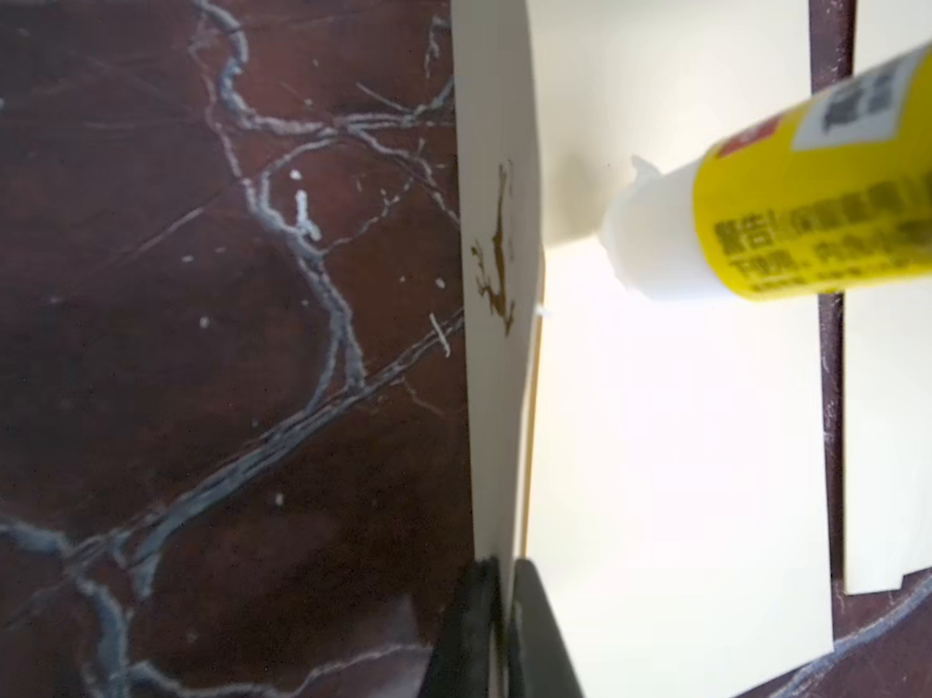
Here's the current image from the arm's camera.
- gripper to the yellow glue stick at 812,196: go left or go right?
- Right, I think.
